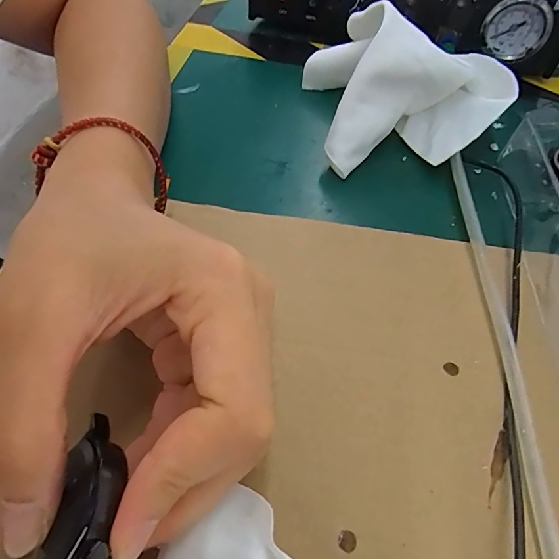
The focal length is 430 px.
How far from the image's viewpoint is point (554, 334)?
0.187 meters

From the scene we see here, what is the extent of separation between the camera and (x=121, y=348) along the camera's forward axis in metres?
0.169

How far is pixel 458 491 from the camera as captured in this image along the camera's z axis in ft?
0.488

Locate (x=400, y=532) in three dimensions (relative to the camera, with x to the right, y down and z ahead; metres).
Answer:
(0.039, 0.081, 0.141)

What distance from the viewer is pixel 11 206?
1.272 m

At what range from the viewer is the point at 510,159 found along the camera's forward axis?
0.252m

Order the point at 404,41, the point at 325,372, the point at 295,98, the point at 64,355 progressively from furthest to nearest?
the point at 295,98 → the point at 404,41 → the point at 325,372 → the point at 64,355

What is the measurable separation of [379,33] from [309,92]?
0.087m

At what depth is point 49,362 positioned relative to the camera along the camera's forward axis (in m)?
0.107

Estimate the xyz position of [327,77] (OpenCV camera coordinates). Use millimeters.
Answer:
(33, -137, 282)

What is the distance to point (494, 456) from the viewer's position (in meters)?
0.156

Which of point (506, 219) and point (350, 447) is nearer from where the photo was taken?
point (350, 447)

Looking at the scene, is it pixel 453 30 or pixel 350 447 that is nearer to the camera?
pixel 350 447

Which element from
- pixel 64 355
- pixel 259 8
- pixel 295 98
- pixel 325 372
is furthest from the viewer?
pixel 259 8

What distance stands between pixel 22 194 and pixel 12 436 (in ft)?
4.647

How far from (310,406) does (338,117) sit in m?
0.151

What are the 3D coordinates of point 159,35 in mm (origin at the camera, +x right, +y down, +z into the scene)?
(-74, -151, 256)

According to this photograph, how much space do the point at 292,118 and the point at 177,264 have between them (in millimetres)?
193

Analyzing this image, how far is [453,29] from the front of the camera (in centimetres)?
29.6

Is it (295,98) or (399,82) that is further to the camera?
(295,98)

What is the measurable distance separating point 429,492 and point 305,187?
166 mm

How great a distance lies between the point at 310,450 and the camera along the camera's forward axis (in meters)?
0.155

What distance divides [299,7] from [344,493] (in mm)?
327
